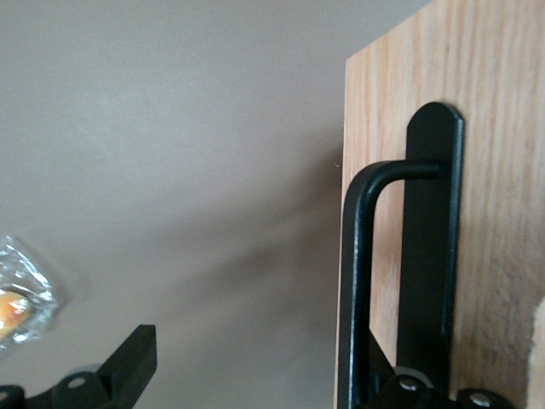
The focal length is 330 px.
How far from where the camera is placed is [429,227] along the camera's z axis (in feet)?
0.42

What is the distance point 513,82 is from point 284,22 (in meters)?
0.29

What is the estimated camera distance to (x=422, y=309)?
0.13m

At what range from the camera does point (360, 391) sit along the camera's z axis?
0.11 m

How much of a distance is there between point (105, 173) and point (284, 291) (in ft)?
0.75

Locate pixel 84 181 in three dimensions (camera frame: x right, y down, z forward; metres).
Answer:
(-0.184, -0.027, 0.318)

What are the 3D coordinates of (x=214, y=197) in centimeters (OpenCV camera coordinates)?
(-6.4, -1.2, 34.9)

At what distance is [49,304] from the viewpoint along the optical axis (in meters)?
0.32

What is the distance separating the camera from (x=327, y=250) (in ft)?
1.27

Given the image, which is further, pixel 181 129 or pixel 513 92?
pixel 181 129

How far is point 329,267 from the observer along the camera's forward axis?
15.44 inches

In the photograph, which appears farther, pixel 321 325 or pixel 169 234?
pixel 321 325

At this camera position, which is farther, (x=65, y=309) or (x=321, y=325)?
(x=321, y=325)

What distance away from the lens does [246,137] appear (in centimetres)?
34.7

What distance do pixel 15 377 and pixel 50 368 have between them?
31mm

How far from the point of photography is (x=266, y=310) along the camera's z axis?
1.254 feet

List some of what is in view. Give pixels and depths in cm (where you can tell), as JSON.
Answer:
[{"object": "wrapped orange bread roll", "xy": [16, 308], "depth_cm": 30.8}, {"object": "thin black wire handle", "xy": [356, 272]}]

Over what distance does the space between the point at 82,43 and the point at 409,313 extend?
1.128 feet
